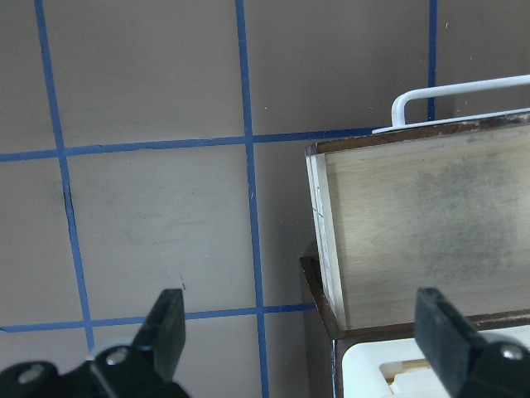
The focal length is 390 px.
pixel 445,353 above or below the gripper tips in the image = below
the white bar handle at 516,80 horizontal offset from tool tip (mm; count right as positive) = 207
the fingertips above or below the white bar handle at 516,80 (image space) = below
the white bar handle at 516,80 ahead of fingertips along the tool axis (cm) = 22.3
